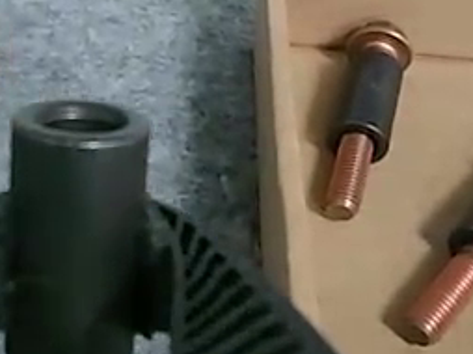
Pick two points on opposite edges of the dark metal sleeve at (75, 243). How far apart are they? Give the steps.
Physical span ≈ 1.8 cm
Opposite edges: (11, 242), (141, 245)
Span in the image = √((141 − 11)² + (245 − 242)²) = 130 px
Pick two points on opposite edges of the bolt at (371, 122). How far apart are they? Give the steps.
Physical span ≈ 1.6 cm
Opposite edges: (337, 117), (392, 126)
Span in the image = √((392 − 337)² + (126 − 117)²) = 56 px
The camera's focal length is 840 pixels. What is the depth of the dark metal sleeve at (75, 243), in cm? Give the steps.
Distance from the camera = focal length × physical span / span in the image = 840 × 1.8 / 130 = 11.6 cm
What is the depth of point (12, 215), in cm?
11.4
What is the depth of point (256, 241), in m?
0.231
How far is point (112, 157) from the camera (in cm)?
10.9
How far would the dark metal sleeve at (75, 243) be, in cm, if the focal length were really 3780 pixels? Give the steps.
Distance from the camera = focal length × physical span / span in the image = 3780 × 1.8 / 130 = 52.3 cm
